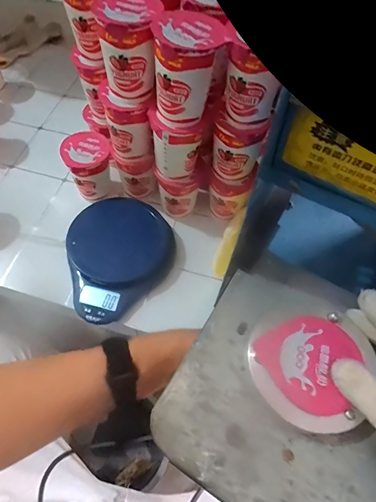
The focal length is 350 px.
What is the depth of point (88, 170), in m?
0.482
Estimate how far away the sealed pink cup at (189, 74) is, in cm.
34.9
